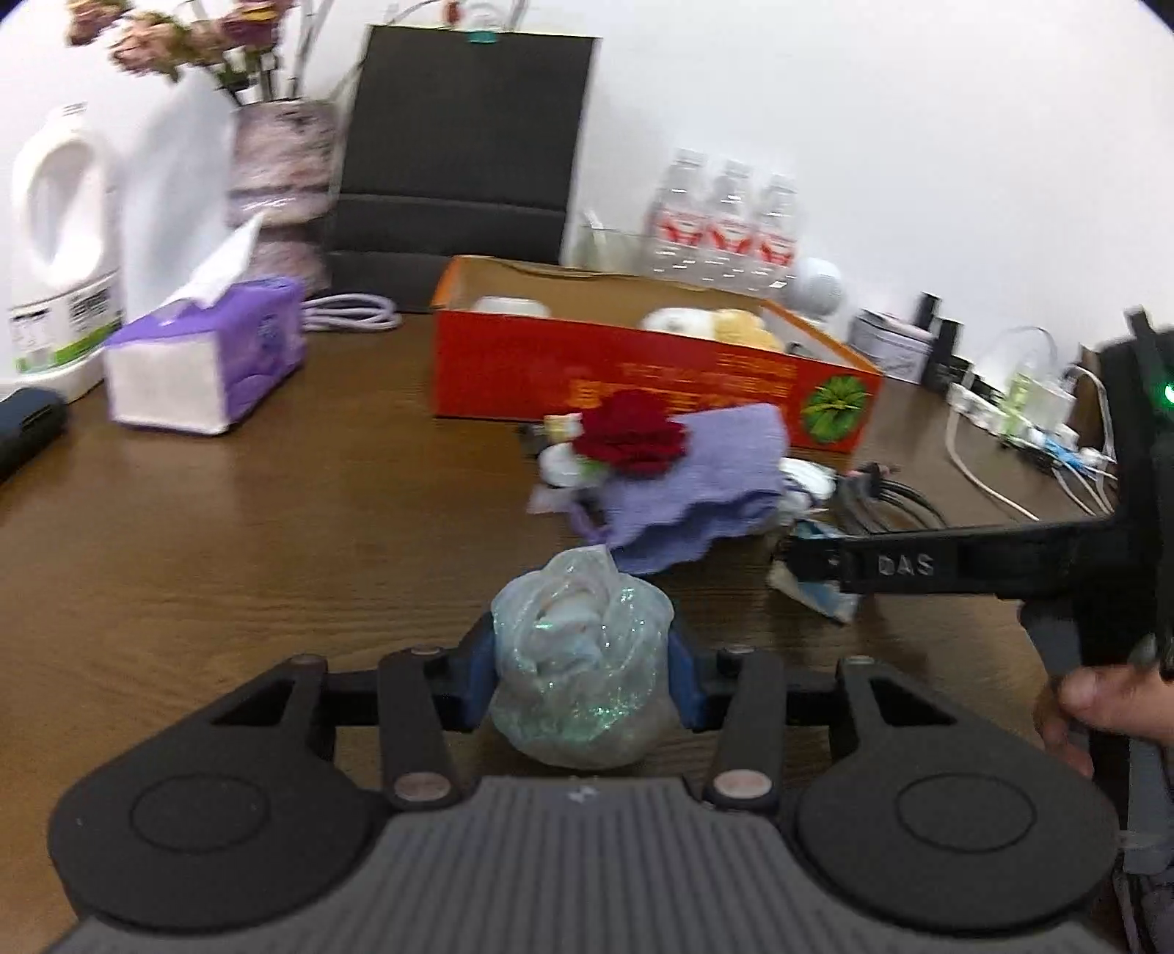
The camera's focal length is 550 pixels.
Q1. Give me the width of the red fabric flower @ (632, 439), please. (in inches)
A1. 2.1

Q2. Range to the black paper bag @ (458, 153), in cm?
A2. 46.2

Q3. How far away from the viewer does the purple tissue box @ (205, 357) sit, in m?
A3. 0.246

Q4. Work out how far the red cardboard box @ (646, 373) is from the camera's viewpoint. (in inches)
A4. 13.1

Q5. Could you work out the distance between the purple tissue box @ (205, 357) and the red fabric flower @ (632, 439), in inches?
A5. 9.5

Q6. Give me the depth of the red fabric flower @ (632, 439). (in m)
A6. 0.268

